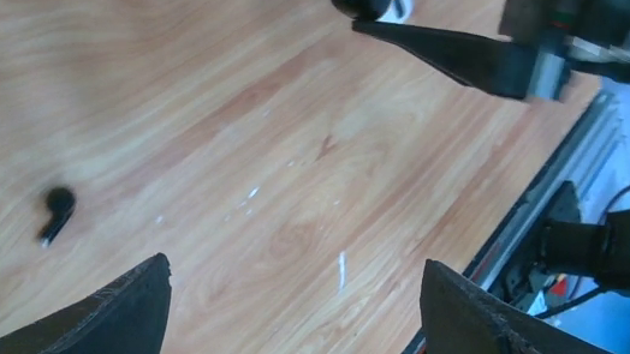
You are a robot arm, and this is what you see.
Moving straight along its axis, the tool tip reaches the level of the earbud at column 57, row 209 after 88 mm.
The left/right displacement of the earbud at column 57, row 209 relative to the tool tip is 125 mm to the left.
